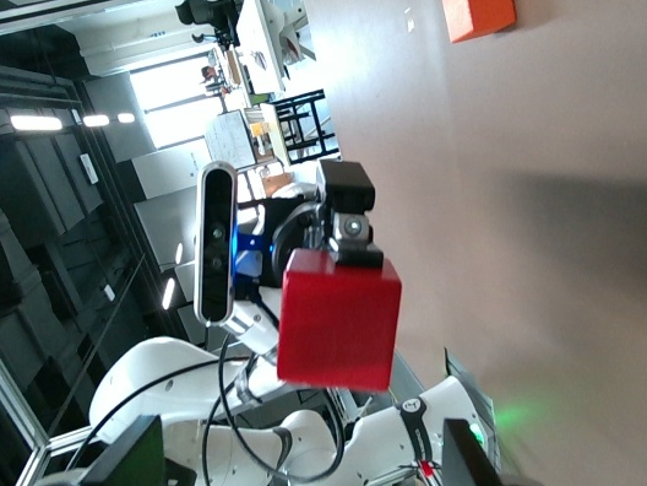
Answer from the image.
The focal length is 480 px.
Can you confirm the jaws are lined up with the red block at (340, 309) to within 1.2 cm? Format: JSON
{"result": false}
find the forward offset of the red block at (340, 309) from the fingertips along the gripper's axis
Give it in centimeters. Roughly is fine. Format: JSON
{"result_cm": 10}
